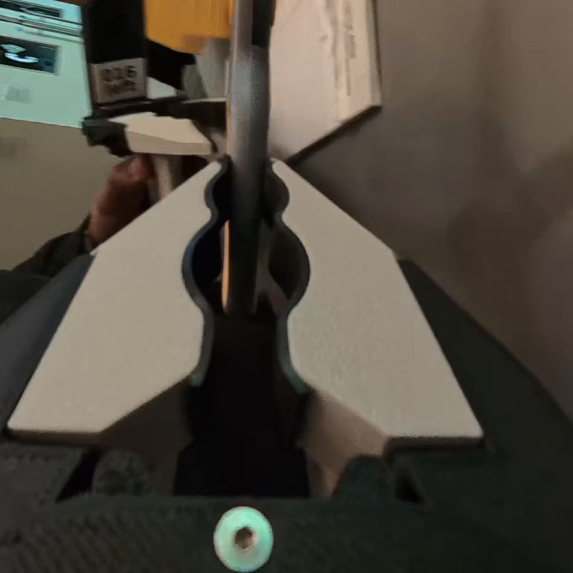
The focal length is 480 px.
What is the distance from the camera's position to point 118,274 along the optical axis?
0.289ft

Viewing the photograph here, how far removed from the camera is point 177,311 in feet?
0.270

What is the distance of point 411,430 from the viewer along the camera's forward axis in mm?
70

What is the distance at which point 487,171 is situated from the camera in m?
0.179

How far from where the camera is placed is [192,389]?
0.073 metres

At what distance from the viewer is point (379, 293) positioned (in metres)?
0.089

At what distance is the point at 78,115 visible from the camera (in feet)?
12.896

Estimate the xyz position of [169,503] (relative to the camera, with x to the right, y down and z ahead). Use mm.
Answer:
(-13, 23, 57)

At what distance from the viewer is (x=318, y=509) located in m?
0.058

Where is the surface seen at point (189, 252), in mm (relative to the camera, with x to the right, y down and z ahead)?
(-20, -8, 94)

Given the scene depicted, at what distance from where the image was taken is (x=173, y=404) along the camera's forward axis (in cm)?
7.1
